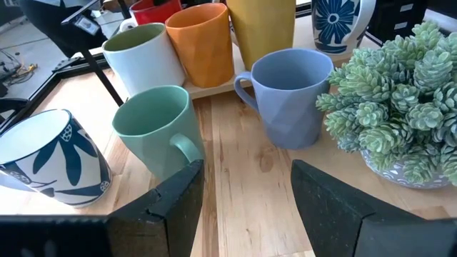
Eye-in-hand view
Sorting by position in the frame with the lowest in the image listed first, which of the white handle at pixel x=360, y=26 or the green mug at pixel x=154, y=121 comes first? the green mug
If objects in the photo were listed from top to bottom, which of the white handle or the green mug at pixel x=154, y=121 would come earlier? the white handle
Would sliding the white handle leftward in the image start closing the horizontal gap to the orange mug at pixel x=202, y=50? yes
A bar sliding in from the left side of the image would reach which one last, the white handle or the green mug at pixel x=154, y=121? the white handle
